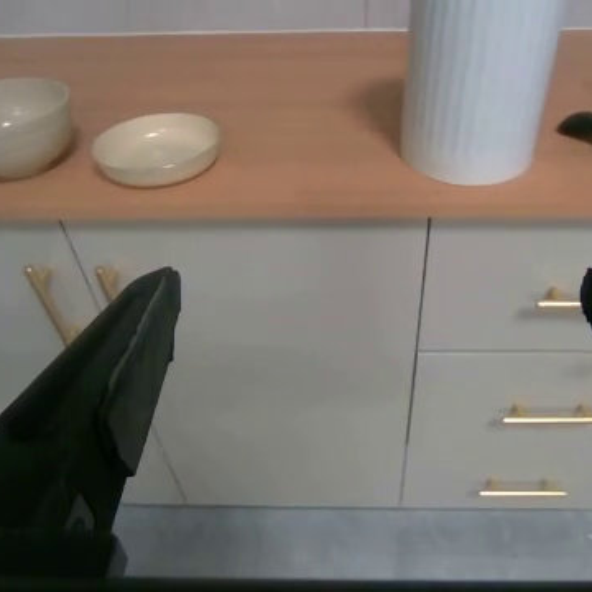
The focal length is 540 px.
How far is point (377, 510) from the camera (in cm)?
104.4
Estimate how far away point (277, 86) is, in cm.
71.1
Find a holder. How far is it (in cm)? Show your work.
Pixel: (477, 86)
Edges: (406, 84), (547, 95)
Size in the image = sqrt((547 - 406)**2 + (95 - 84)**2) = 141 px
Actual size ~ 12.7 cm
Distance = focal length * actual size / size in the image = 540 * 12.7 / 141 = 48.6 cm
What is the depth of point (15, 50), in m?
0.851
